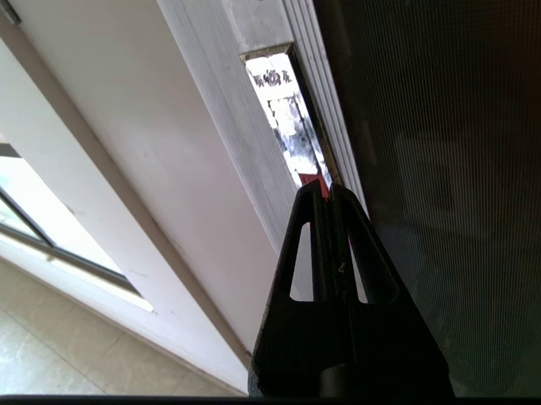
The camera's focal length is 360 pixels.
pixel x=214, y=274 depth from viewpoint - 0.888 m.
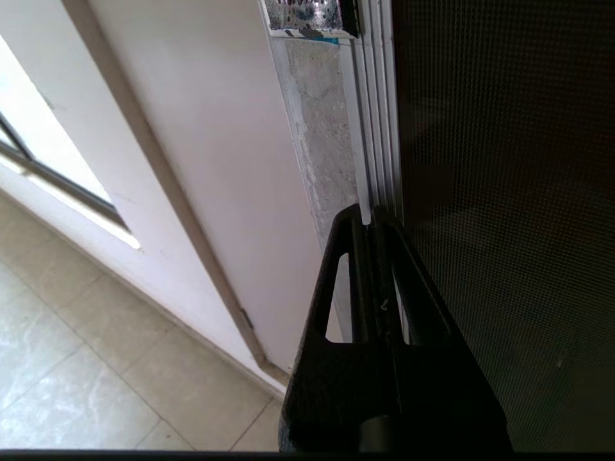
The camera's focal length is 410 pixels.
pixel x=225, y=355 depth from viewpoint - 1.553 m.
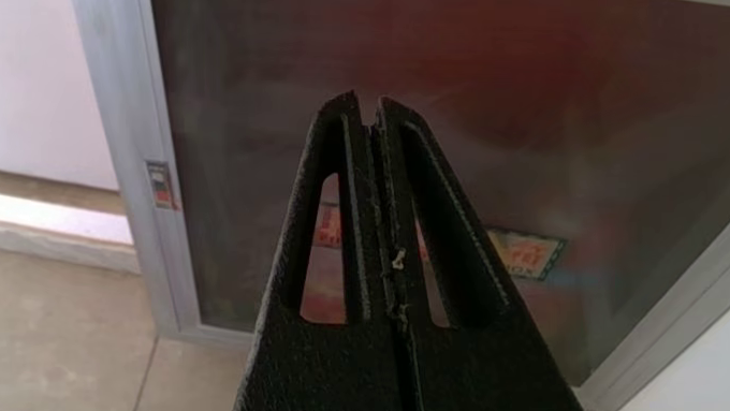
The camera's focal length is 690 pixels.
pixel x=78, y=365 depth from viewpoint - 1.167 m.
